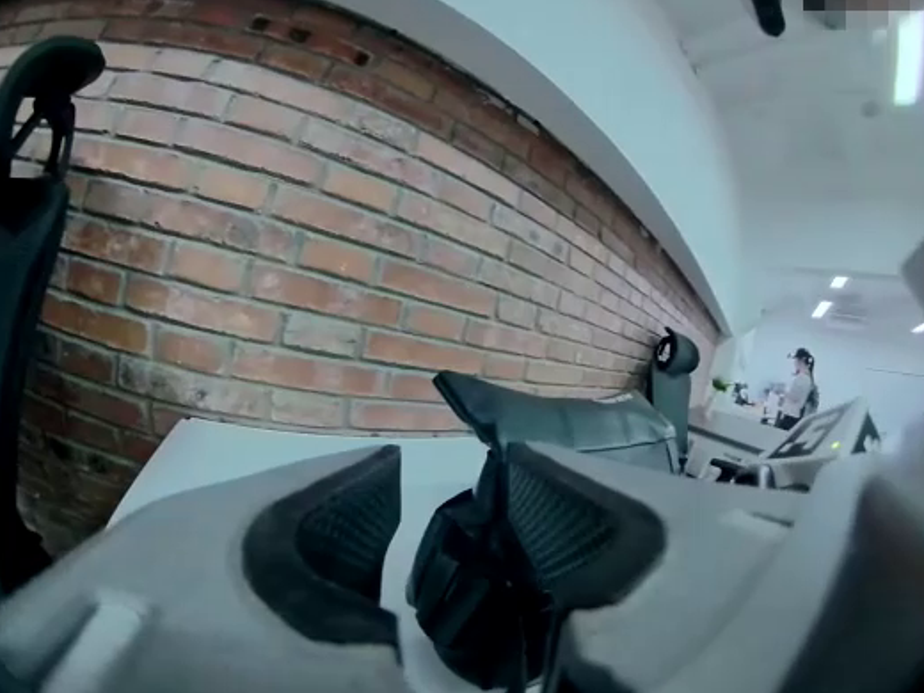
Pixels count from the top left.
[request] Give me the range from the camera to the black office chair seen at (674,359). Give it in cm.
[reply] 82.8 cm
